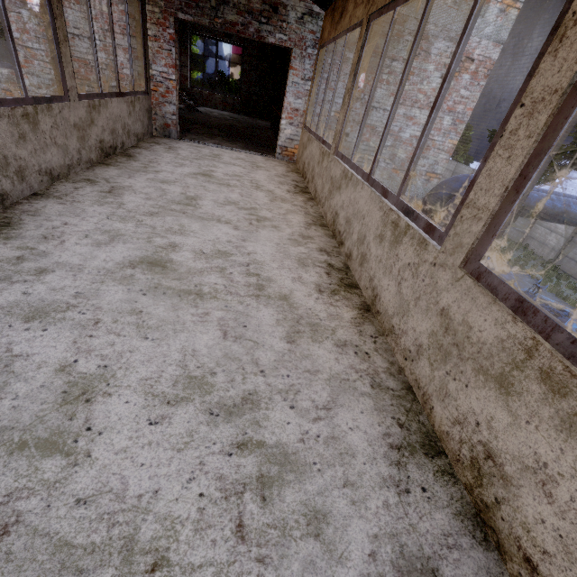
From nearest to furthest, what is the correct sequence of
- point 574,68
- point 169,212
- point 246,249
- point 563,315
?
point 574,68, point 246,249, point 169,212, point 563,315

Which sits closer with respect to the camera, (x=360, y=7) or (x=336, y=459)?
(x=336, y=459)

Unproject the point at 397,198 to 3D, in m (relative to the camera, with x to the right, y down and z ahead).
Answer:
(0.89, -0.74, 2.37)

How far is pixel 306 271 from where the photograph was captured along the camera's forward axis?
2871 millimetres

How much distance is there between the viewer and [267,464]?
1.32m

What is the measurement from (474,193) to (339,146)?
2966 millimetres

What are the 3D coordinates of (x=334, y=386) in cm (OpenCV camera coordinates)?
(28, 60, 177)

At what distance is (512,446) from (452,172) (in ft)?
118

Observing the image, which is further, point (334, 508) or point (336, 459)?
point (336, 459)

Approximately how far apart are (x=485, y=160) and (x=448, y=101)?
7216mm

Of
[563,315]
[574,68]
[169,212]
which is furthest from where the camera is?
[563,315]

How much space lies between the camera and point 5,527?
994 mm

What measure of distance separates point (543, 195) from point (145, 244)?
807 cm

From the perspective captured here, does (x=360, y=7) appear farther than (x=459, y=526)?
Yes

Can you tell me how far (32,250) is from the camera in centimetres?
229

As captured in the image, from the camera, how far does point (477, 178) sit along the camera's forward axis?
1.57 m

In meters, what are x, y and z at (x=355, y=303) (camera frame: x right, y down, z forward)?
(0.60, 0.13, 2.57)

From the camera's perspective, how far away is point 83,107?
12.7 feet

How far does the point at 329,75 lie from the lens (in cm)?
504

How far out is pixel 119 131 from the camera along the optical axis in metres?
5.00

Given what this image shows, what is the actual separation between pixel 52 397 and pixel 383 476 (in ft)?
5.36

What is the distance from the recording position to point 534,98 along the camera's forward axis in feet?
4.18

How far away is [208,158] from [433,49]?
5492mm
